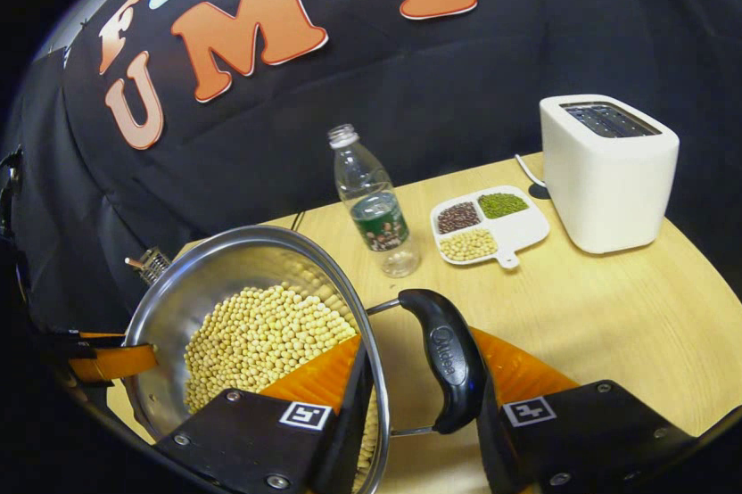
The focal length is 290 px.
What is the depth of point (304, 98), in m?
0.525
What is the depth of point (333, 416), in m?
0.063
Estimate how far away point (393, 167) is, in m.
0.628
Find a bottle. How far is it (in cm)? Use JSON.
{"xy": [365, 188], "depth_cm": 28.7}
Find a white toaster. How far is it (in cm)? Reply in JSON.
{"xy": [607, 144], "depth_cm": 20.6}
